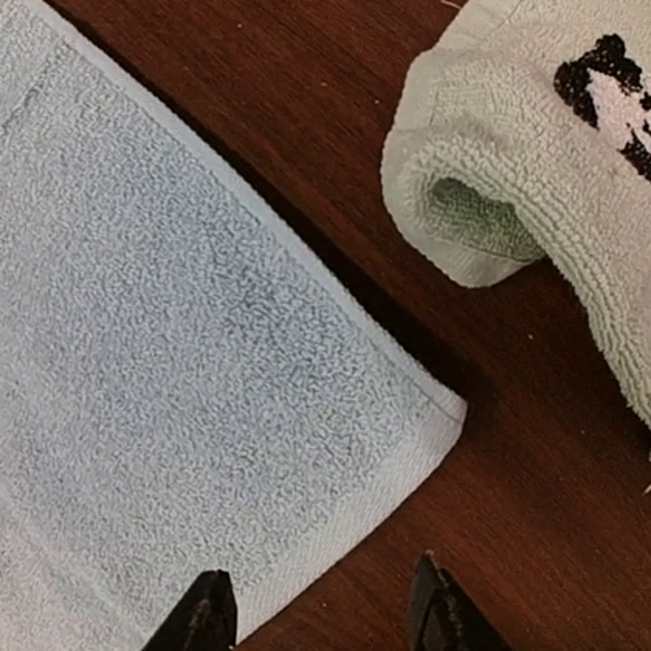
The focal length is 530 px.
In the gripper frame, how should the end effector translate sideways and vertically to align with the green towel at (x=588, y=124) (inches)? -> 2.5 inches to the right, then 3.3 inches up.
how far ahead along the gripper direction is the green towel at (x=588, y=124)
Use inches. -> 2.3 inches.
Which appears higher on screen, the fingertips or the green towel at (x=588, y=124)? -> The green towel at (x=588, y=124).
